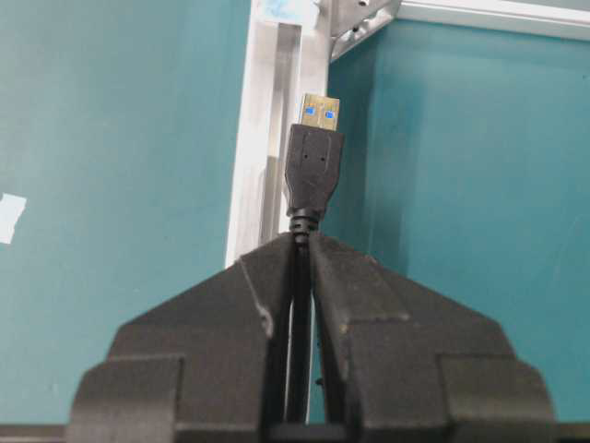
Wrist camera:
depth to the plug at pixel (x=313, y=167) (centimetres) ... 16
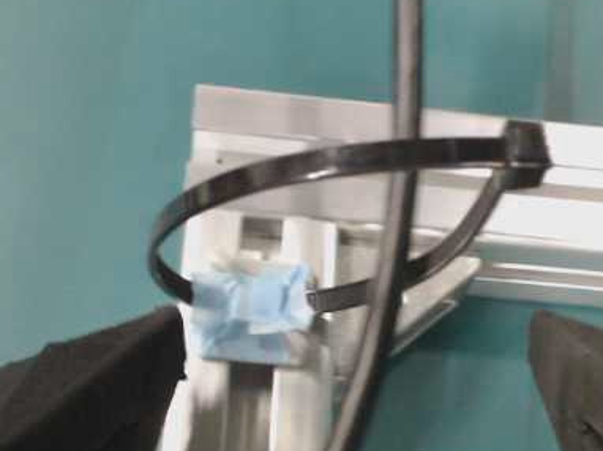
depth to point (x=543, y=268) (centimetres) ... 21
